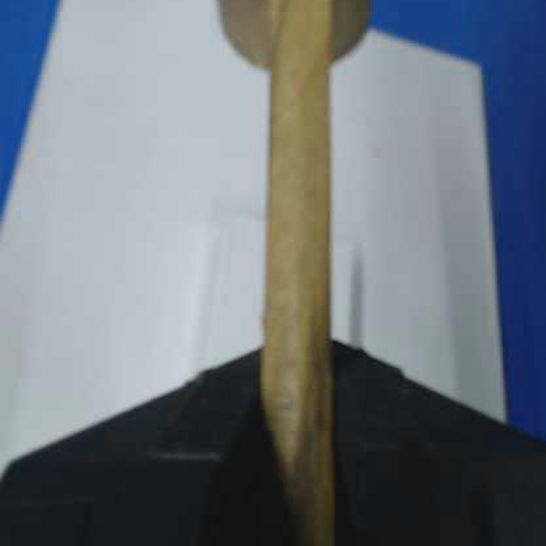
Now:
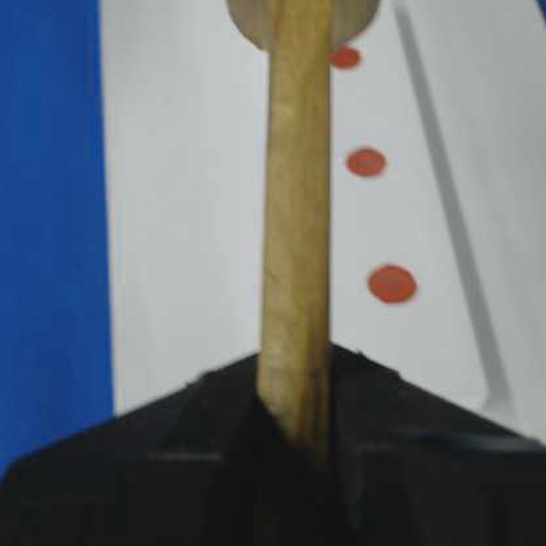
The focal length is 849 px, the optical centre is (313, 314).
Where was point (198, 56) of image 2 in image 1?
[138, 252]
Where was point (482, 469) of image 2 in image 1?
on the gripper
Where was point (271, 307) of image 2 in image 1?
moved
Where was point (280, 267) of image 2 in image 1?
moved
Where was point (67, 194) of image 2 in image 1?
out of view
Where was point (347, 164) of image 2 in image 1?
hidden
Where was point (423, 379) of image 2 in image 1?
out of view
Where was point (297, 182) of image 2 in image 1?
moved
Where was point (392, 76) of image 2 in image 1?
hidden
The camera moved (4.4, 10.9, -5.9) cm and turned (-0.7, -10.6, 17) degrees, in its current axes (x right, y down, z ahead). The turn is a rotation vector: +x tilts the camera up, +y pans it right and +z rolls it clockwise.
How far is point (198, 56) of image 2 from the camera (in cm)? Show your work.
In image 1: (138, 252)
Lens distortion: small
Without the rotation = (138, 252) rotated by (0.7, 10.6, -17) degrees = (284, 273)
Disparity in y = 273 - 56 = 217 px
Pixels from centre = 273 - 314 = -41 px
Depth = (focal length · move down - pixels from centre · move ahead) / disparity = (849 · 10.9 - (-41) · (-5.9)) / 217 = (9254.1 - 241.9) / 217 = 9012.2 / 217 = 41.5 cm
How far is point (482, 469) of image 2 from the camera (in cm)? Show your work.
In image 1: it moves with the camera, so can't triangulate
Depth by eye ≈ 7.4 cm
